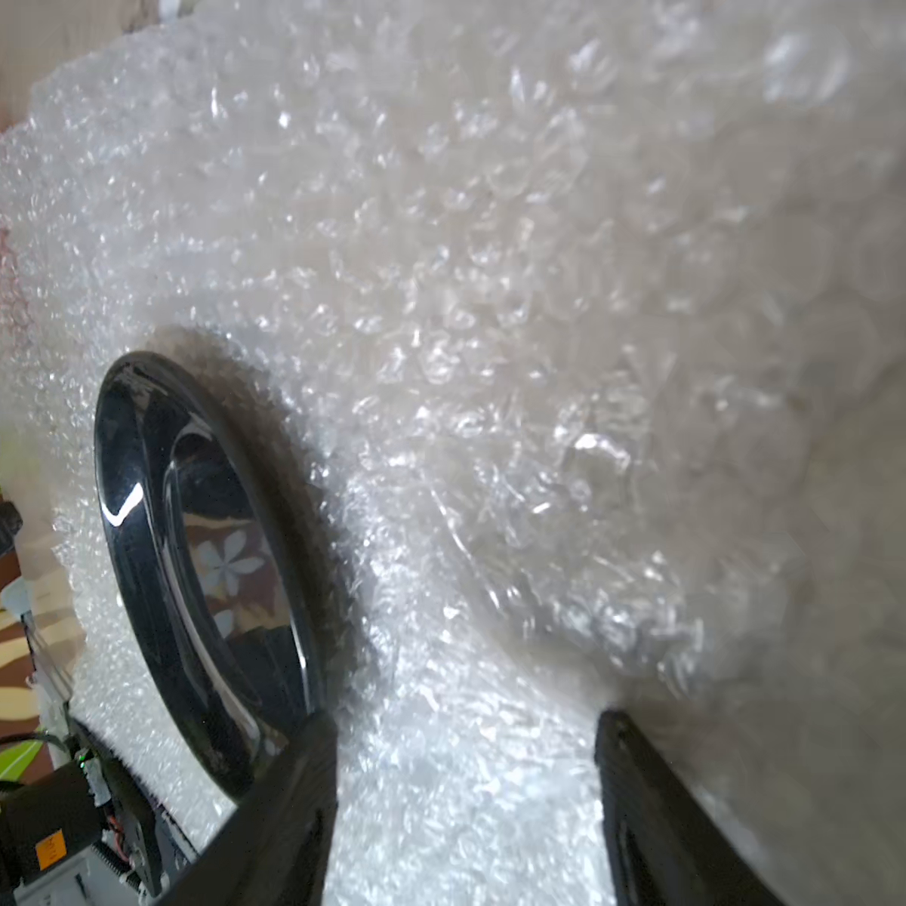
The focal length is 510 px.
**What horizontal-and-vertical displacement aligns the gripper with the bubble wrap at (666,309)?**
Right by 28 mm and up by 72 mm.

**Is the black plate at (208,580) still farther away than 200 mm along the line the tool tip is pointing?**
No.

**How far does the hand need to go straight ahead to be even with the bubble wrap at (666,309)?**
12 mm.

**How far is the black plate at (208,580) laterally from where the fingertips are?**
Left by 102 mm.

